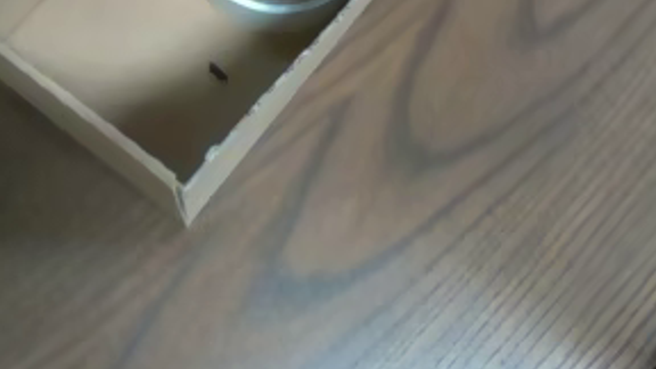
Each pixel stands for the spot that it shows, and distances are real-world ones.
(1) What's the straight distance from the point at [354, 263] over to the point at [417, 187]? A rough figure will do.
Solution: approx 50 mm
(2) So how far away from us is the point at [417, 187] in this picture? A rough figure will do.
Solution: 373 mm from the camera.
(3) Please report the distance between the lens and the point at [354, 263]. A rough figure will do.
Solution: Somewhere near 361 mm.
(4) Distance between the point at [176, 151] and the point at [201, 292] please
A rough figure will do.
Solution: 70 mm or so.
(5) Report the depth value at the point at [388, 228]. A rough figure will do.
Solution: Around 367 mm.
(6) Tell me the distance from the viewpoint to the point at [117, 285]. A rough figure will do.
Solution: Approximately 344 mm.
(7) How far away from the viewer does the point at [176, 151] sit? A rough figure will do.
Solution: The depth is 359 mm.
